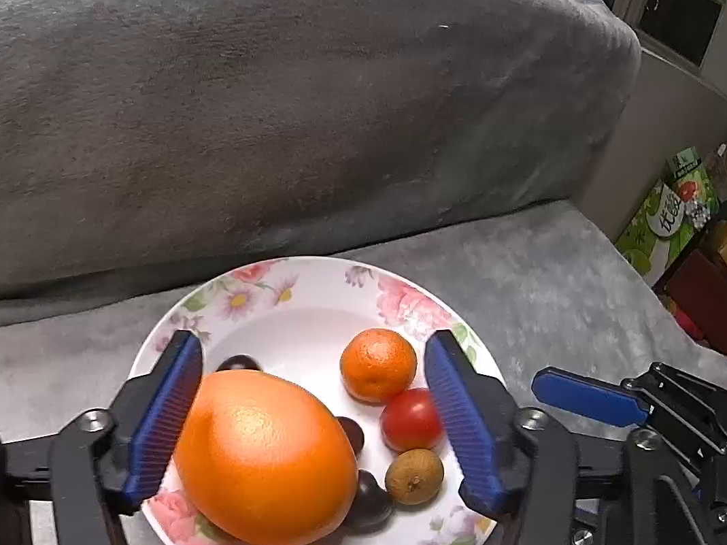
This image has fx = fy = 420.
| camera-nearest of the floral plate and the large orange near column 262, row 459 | large orange |
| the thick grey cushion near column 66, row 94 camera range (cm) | 13.2 |
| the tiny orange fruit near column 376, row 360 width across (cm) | 3.7 |
